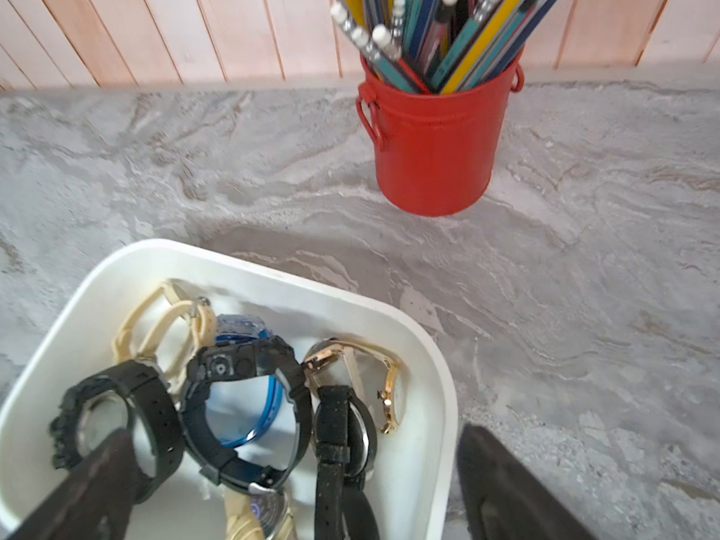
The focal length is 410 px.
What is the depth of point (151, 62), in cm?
51.6
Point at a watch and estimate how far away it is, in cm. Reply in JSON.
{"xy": [262, 357], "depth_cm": 22.4}
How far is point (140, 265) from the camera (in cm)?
29.7
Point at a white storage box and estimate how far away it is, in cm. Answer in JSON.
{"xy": [193, 524], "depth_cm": 24.6}
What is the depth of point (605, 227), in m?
0.284
